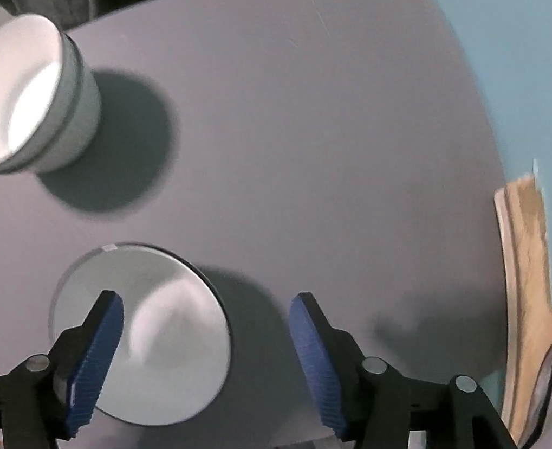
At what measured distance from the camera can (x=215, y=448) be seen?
0.21 m

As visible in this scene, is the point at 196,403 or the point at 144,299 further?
the point at 144,299

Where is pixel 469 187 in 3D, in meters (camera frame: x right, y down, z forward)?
(0.153, -0.027, 0.230)

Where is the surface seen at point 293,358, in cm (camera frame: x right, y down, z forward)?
(1.4, 9.0, 21.6)

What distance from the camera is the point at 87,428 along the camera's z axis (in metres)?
0.20

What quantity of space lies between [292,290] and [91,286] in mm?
125

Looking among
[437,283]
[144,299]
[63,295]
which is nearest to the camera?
[63,295]

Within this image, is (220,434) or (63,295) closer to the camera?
(63,295)

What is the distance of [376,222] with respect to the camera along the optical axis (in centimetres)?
22.3

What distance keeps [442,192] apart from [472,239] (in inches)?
1.78

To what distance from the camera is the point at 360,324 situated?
0.720 ft

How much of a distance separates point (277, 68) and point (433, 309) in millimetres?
206

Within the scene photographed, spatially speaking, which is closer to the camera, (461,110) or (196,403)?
(196,403)

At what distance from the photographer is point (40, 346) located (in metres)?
0.20

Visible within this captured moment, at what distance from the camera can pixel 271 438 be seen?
0.21 m

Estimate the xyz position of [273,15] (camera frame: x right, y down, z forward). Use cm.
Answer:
(0.5, -15.8, 22.3)

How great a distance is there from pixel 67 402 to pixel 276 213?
0.567 ft

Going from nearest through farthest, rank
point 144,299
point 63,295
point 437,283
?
point 63,295, point 144,299, point 437,283

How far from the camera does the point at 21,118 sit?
0.634ft

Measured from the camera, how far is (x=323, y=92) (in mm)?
223

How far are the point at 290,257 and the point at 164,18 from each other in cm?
20.4

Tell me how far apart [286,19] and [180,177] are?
14.6cm

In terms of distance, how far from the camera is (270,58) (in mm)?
221
